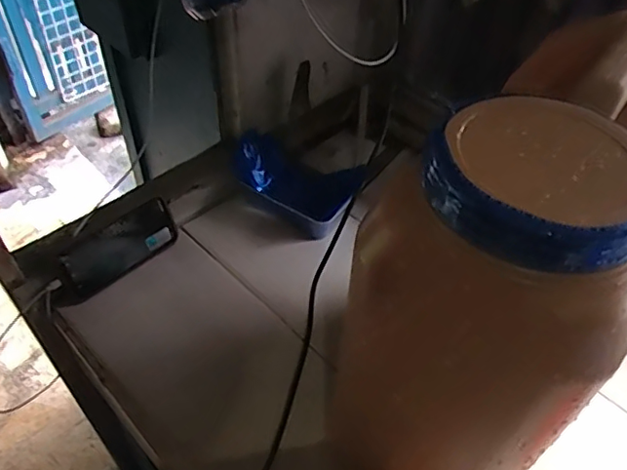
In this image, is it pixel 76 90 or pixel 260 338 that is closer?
pixel 260 338

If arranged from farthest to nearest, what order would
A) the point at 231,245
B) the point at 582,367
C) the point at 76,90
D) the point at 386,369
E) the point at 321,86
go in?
the point at 76,90 → the point at 321,86 → the point at 231,245 → the point at 386,369 → the point at 582,367

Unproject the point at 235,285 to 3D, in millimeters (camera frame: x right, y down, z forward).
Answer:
(-104, 67, 728)

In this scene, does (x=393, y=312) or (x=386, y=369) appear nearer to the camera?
(x=393, y=312)

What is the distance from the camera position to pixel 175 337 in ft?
2.210

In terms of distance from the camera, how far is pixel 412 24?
2.739 feet

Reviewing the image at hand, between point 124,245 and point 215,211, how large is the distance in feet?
0.481

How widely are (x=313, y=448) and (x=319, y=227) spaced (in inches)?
11.61

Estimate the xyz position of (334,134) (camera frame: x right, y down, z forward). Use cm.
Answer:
(3.6, -17.3, 93.7)

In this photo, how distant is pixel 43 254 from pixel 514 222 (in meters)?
0.591

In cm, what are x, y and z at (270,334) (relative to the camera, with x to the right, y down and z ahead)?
(-5.4, 12.4, 67.9)

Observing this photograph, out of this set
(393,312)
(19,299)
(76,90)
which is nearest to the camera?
(393,312)

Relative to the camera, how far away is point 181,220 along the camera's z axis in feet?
2.571

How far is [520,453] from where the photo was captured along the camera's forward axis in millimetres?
363

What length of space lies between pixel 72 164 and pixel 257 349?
1612 mm

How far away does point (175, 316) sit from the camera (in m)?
0.692

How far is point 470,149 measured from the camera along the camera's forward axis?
28.3 cm

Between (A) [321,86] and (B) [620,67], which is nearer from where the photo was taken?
(B) [620,67]

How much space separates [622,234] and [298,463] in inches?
17.13

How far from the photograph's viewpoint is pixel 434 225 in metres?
0.291

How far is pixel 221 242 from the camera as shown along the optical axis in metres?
0.764

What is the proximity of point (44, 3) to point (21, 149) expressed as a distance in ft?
1.910

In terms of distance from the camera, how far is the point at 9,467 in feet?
4.300
